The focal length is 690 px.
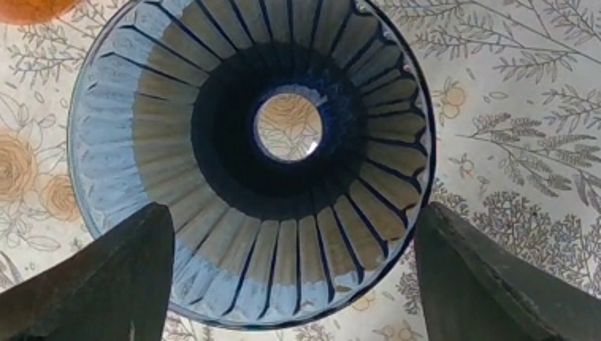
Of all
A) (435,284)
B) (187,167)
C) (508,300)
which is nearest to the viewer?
(508,300)

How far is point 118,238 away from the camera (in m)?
0.12

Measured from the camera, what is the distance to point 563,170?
355 mm

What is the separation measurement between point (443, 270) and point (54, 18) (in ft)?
1.04

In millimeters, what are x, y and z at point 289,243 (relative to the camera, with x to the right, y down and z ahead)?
(-3, 22, 210)

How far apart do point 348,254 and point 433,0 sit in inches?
8.11

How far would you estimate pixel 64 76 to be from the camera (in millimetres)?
386

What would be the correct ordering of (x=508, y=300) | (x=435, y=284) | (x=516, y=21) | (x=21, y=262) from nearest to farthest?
(x=508, y=300)
(x=435, y=284)
(x=516, y=21)
(x=21, y=262)

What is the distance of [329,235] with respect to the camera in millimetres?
204

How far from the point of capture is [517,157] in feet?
1.17

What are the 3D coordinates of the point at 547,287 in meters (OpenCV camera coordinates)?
(0.034, 0.016, 0.096)

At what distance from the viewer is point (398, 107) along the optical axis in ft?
0.60

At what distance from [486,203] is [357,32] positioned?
0.683 ft

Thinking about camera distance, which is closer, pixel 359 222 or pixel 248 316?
pixel 248 316

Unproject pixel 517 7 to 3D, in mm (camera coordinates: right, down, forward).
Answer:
(111, -84, 348)

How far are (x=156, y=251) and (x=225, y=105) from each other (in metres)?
0.10

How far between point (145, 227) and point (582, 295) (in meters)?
0.07

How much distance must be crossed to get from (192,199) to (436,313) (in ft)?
0.35

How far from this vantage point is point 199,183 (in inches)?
8.69

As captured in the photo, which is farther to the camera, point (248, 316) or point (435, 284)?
point (248, 316)

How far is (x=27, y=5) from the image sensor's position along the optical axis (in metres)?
0.35

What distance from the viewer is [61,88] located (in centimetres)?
38.7

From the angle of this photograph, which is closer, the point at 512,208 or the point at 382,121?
the point at 382,121
